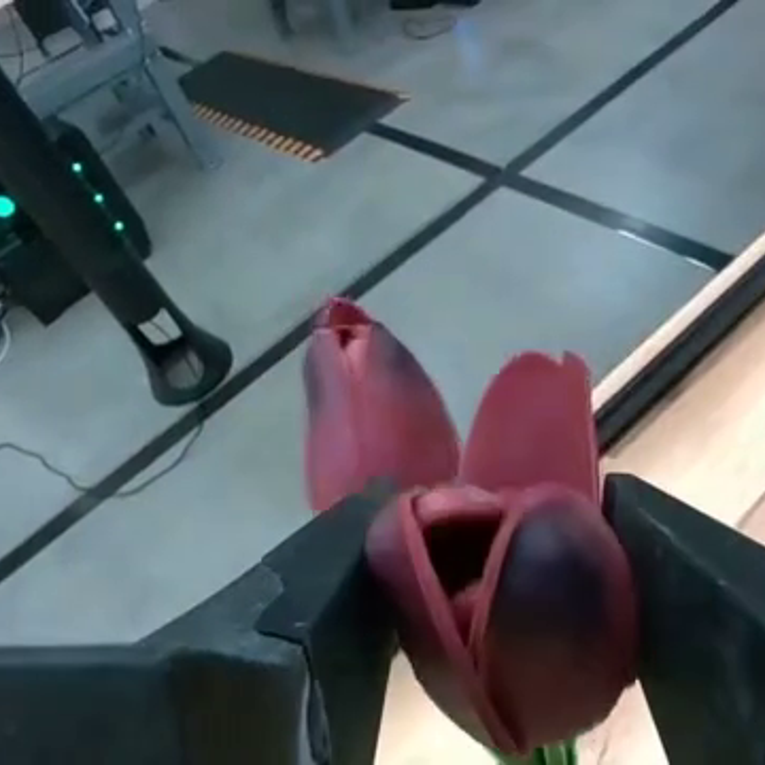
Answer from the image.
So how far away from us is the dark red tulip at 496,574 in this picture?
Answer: The z-distance from the camera to the dark red tulip at 496,574 is 80 mm.
